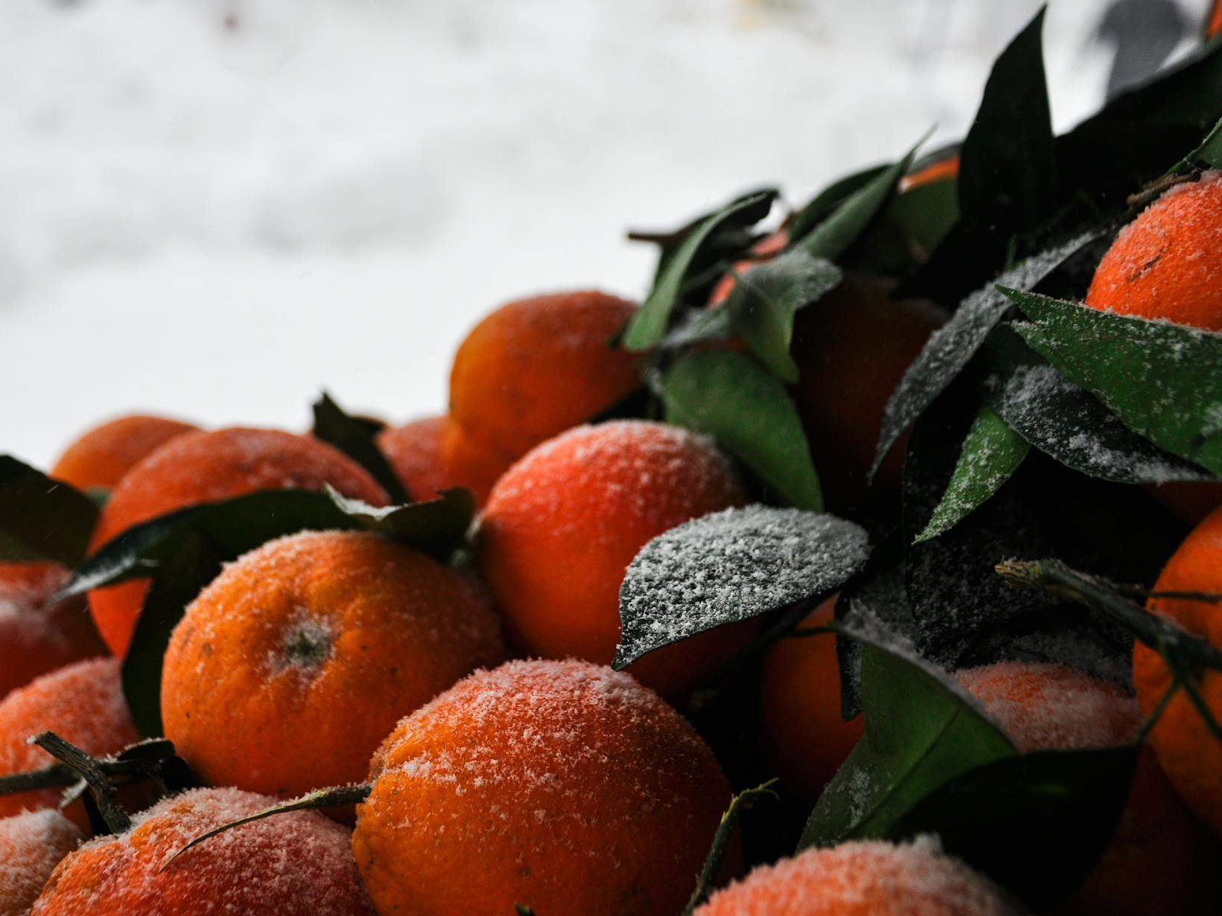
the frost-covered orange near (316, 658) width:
0.083m.
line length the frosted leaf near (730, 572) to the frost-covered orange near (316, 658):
0.102m.
